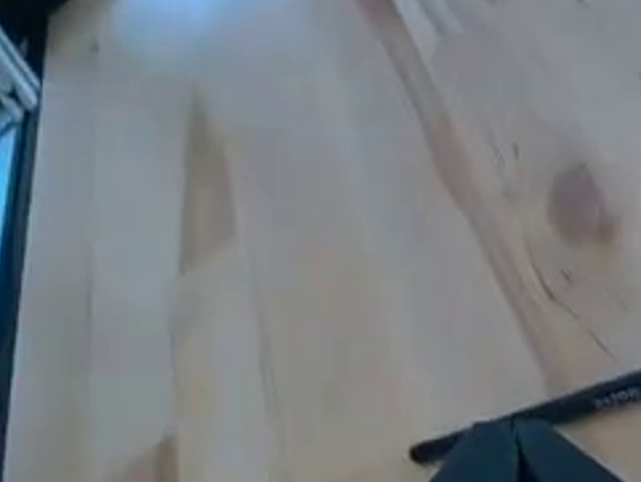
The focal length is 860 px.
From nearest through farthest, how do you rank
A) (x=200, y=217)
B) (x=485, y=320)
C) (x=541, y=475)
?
(x=541, y=475)
(x=485, y=320)
(x=200, y=217)

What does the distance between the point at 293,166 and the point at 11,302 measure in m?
0.177

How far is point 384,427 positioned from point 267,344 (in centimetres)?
6.6

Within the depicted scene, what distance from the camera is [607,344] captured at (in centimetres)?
20.2

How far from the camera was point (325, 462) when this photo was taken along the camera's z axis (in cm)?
24.3

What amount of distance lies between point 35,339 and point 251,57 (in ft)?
0.522

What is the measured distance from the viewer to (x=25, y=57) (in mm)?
614

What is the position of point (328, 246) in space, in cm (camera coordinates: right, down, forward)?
(0.4, 0.2, 29.6)

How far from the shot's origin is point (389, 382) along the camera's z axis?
24.3 cm

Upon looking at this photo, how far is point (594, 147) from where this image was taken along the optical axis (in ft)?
0.787

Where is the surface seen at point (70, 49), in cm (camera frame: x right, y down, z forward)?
(-15.5, -12.0, 58.3)

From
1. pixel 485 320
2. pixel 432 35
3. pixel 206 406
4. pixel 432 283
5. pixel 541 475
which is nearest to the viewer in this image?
pixel 541 475

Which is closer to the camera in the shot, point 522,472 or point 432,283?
point 522,472

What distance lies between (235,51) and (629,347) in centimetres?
27.7

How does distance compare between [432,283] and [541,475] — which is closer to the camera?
[541,475]

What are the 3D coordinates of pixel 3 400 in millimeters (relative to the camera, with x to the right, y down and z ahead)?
(-134, 70, 388)

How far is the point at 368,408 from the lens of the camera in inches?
9.58

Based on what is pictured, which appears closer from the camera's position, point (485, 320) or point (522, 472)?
point (522, 472)

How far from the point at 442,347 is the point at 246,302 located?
9.4 centimetres

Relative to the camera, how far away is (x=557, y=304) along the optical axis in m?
0.219

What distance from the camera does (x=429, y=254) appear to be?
261mm

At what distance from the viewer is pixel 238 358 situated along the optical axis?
11.66 inches

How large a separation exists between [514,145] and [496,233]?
0.106 ft
